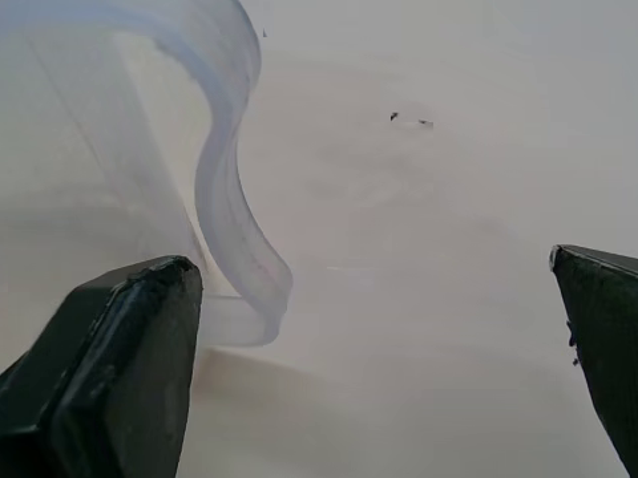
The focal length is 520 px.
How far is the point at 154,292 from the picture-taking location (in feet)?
0.253

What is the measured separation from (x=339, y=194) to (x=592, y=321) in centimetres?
9.6

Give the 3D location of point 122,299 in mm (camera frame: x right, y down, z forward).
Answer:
(-27, 8, 71)

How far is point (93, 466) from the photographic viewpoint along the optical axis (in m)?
0.060

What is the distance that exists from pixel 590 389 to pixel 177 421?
6.8 cm

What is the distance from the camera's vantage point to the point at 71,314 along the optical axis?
6.9 cm

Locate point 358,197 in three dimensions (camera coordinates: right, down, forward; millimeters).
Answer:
(13, -13, 166)

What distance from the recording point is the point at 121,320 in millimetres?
68

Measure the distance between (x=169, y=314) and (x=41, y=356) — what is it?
0.79 inches

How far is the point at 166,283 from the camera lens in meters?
0.082

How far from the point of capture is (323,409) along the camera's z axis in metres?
0.108

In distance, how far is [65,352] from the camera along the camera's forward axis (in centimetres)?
6.3

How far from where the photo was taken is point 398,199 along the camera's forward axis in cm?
16.4

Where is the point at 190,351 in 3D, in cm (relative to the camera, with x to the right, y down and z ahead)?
(-2.2, 1.9, 8.9)

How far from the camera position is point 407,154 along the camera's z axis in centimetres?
18.1
